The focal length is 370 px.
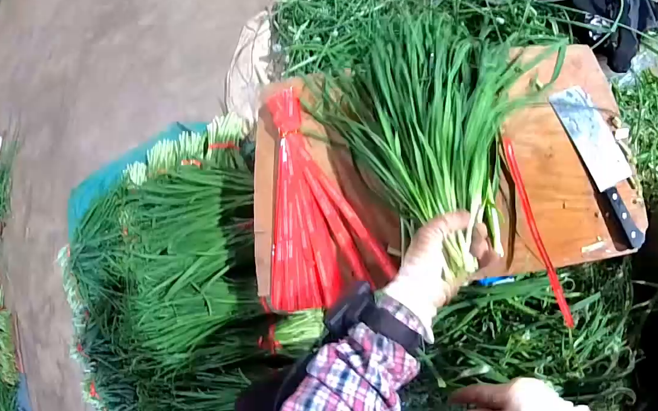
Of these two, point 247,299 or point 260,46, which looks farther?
point 260,46

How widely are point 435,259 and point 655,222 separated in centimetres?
52.2

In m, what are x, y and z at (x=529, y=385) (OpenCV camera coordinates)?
(0.202, 0.198, 0.319)

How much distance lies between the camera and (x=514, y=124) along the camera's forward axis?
0.488m

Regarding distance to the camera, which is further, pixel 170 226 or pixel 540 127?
pixel 170 226

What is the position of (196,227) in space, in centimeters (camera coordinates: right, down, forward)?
(-28.4, 4.7, 75.4)

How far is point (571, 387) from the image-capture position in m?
0.395

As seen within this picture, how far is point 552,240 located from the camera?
0.452 metres

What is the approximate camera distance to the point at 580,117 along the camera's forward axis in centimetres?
45.8

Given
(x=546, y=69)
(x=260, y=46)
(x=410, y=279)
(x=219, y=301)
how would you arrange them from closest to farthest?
(x=410, y=279) < (x=546, y=69) < (x=219, y=301) < (x=260, y=46)

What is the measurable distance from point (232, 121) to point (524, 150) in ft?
2.373

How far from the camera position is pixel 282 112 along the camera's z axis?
1.902ft

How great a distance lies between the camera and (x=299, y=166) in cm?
55.7

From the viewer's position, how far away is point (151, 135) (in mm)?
1054

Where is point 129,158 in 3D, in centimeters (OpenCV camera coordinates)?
(-64.9, -13.9, 106.1)

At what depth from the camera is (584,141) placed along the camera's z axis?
448 millimetres

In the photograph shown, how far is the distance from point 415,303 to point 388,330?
0.149ft

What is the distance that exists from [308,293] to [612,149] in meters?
0.501

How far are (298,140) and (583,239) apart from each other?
1.482 ft

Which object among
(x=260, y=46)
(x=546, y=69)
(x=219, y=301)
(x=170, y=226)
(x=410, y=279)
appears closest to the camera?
(x=410, y=279)

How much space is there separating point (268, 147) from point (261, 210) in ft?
0.340

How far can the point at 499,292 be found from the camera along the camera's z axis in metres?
0.567

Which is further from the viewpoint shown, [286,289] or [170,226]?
[170,226]
